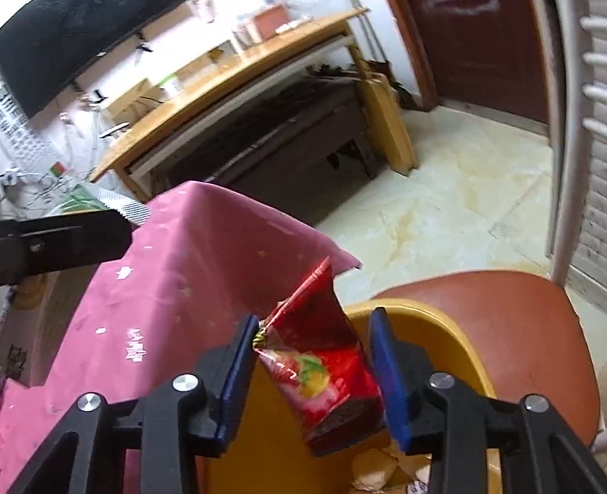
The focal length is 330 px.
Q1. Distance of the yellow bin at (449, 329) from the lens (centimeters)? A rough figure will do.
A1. About 21cm

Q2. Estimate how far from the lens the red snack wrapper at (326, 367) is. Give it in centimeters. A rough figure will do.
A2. About 10cm

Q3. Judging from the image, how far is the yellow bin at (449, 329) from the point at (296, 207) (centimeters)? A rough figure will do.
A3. About 141cm

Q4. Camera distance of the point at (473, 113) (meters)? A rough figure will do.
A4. About 1.50m

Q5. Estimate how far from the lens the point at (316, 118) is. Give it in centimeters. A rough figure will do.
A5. About 117cm

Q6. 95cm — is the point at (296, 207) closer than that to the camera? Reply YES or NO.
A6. NO

